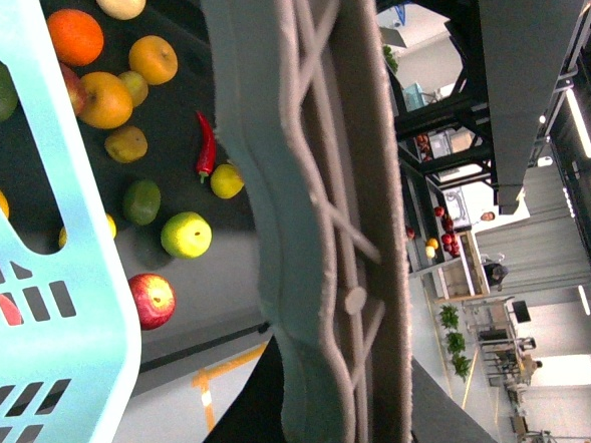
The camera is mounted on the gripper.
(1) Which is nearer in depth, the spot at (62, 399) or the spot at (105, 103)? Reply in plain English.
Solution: Checking the spot at (62, 399) against the spot at (105, 103), the one with less depth is the spot at (62, 399).
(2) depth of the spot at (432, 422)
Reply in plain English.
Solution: The depth at the spot at (432, 422) is 6.4 centimetres.
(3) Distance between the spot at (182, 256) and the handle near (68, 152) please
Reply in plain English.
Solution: Taking depth into account, the spot at (182, 256) and the handle near (68, 152) are 47.2 centimetres apart.
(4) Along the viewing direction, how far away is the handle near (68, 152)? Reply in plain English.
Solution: In this image, the depth of the handle near (68, 152) is roughly 19.3 centimetres.
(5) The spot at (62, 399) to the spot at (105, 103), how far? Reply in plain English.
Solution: The distance from the spot at (62, 399) to the spot at (105, 103) is 46.2 centimetres.
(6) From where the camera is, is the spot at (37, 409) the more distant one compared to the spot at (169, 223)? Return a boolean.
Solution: False
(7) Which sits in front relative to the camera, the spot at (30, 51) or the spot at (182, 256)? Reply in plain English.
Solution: Comparing how far the spot at (30, 51) and the spot at (182, 256) are from the camera, the nearer is the spot at (30, 51).
